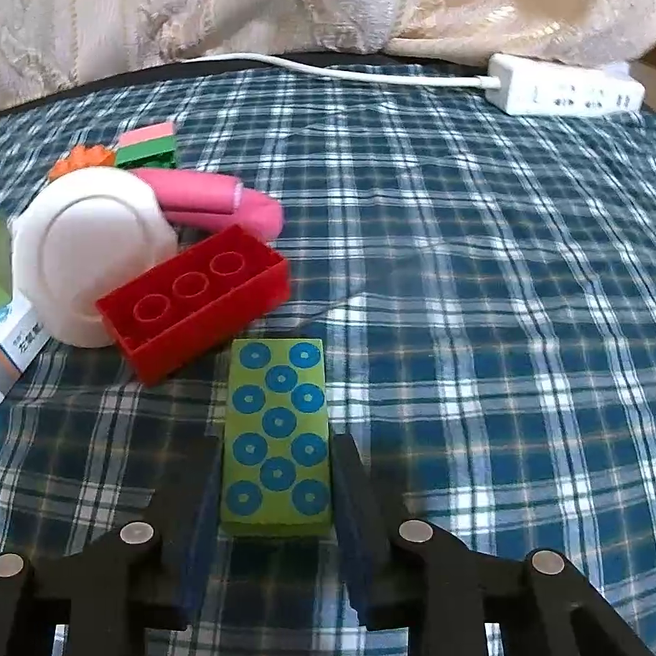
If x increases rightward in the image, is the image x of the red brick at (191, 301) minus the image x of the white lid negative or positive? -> Positive.
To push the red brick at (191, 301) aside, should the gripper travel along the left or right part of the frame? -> Left.
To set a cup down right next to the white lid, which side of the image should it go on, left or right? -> Left.
